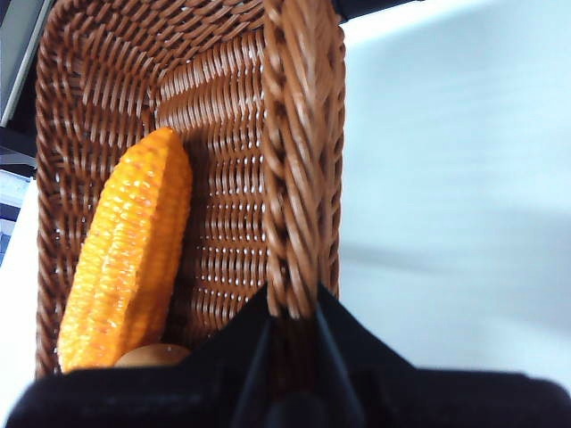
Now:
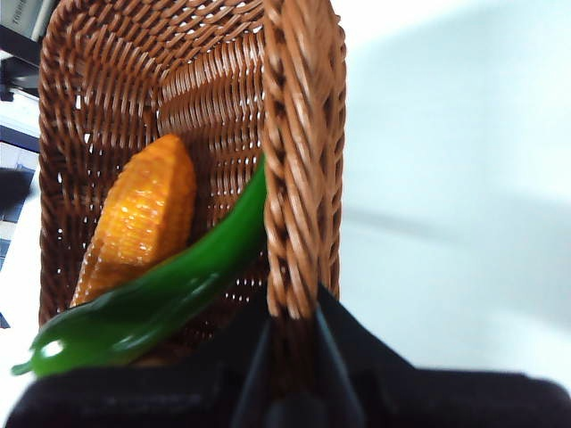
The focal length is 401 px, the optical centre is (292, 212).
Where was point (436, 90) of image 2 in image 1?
[350, 154]
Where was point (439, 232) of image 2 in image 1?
[358, 277]
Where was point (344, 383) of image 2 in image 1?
on the gripper
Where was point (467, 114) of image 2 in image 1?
[375, 174]
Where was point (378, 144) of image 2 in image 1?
hidden
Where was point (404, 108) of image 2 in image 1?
hidden
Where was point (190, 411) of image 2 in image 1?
on the gripper
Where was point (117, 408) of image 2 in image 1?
on the gripper
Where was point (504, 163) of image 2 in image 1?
[404, 215]
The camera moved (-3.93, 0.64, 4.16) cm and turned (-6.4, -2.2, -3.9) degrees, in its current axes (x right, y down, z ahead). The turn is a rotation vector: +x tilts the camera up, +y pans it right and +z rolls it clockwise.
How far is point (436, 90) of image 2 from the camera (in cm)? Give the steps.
Same point in image 1: (350, 154)
Lens distortion: small
Without the rotation = (350, 154) rotated by (6.4, 2.2, 3.9) degrees = (373, 112)
Shift in x = 373 - 436 = -63 px
Pixels from centre = 373 - 292 = 81 px
Depth = (focal length * move right - pixels from centre * move ahead) / shift = (401 * (-3.93) - 81 * 4.16) / (-63) = (-1575.93 - 336.96) / (-63) = -1912.89 / (-63) = 30.4 cm
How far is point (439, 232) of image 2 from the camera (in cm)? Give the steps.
Same point in image 1: (358, 277)
Lens distortion: small
Without the rotation = (358, 277) rotated by (6.4, 2.2, 3.9) degrees = (370, 237)
Shift in x = 370 - 439 = -69 px
Pixels from centre = 370 - 292 = 78 px
Depth = (focal length * move right - pixels from centre * move ahead) / shift = (401 * (-3.93) - 78 * 4.16) / (-69) = (-1575.93 - 324.48) / (-69) = -1900.41 / (-69) = 27.5 cm
